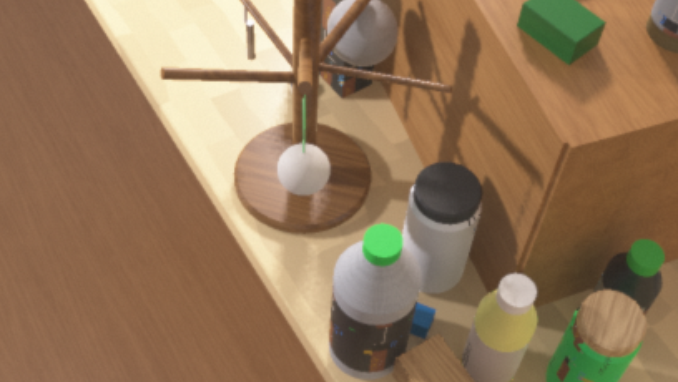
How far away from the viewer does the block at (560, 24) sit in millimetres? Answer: Its depth is about 667 mm.
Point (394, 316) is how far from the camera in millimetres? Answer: Approximately 710 mm.
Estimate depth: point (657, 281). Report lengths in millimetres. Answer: 750 mm, roughly.
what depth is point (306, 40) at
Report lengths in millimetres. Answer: About 740 mm from the camera.
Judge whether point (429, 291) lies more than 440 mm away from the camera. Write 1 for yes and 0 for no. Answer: 1
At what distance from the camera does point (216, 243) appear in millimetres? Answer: I'd estimate 1762 mm.
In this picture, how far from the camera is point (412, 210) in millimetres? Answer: 770 mm from the camera.
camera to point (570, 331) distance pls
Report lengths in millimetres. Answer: Its depth is about 721 mm.
